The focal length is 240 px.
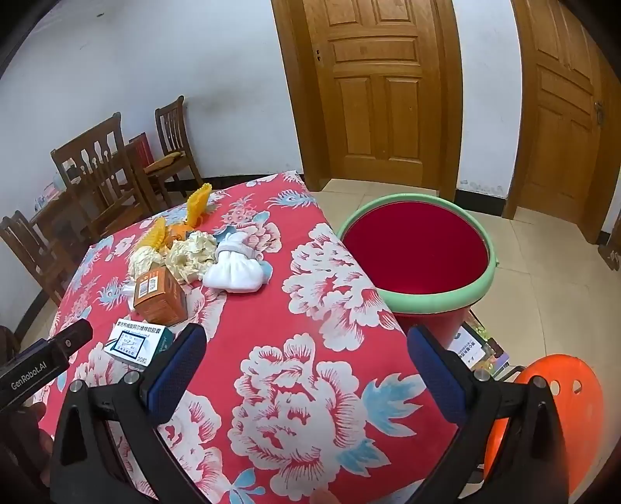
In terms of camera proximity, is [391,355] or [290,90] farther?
[290,90]

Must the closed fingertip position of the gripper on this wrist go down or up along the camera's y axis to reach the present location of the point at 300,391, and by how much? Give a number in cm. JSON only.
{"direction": "down", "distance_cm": 6.9}

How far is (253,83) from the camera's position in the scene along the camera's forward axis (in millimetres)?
1228

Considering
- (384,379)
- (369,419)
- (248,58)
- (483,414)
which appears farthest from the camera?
(248,58)

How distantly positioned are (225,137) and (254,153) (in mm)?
285

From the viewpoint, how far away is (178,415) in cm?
15.3

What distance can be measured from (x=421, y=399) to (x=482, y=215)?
1.452m

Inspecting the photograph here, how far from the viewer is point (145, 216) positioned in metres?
1.136

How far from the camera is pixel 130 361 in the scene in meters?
0.176

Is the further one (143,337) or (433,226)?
(433,226)

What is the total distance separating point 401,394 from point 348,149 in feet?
5.352

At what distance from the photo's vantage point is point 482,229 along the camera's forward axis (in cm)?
29.6

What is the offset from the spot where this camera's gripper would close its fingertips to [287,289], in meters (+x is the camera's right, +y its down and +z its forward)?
(-0.023, -0.002, 0.122)

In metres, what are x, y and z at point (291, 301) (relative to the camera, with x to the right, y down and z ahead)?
(-0.017, 0.045, 0.238)

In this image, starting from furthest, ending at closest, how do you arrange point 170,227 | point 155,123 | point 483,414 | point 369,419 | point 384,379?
point 155,123
point 170,227
point 384,379
point 369,419
point 483,414

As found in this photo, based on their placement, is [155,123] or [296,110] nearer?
[296,110]

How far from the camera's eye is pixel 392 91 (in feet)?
3.701

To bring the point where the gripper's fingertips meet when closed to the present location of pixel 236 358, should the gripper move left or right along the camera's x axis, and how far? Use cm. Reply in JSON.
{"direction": "left", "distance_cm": 6.6}

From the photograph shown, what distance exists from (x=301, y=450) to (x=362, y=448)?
43 mm

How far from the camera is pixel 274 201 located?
0.413 meters

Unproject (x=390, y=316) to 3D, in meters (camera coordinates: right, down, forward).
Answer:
(0.077, 0.055, 0.208)

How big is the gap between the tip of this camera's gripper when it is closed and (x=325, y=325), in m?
0.088

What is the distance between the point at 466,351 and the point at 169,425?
20.40 inches

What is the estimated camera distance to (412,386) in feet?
0.501

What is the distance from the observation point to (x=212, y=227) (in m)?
0.379

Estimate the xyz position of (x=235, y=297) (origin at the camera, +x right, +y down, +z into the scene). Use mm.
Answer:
(-81, 44, 253)

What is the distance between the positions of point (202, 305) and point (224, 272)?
5.4 centimetres
